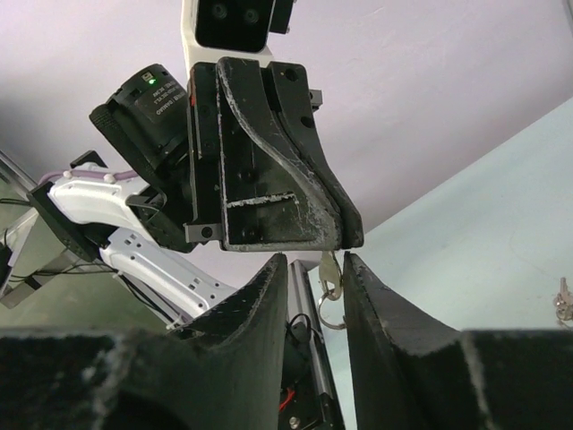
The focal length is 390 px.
Prompt: Estimate the distance between the camera and the point at x=33, y=168.
Options: 0.745 m | 0.349 m
Response: 0.745 m

Prompt: how far the point at x=370, y=319 from the point at x=159, y=150
Options: 0.131 m | 0.227 m
Response: 0.227 m

Prompt: How far from the camera would you say the point at x=370, y=319 is?
Options: 0.355 m | 0.083 m | 0.219 m | 0.135 m
Response: 0.083 m

Prompt: What's the camera's distance to the point at x=159, y=150?
Options: 0.166 m | 0.273 m | 0.101 m
Response: 0.273 m

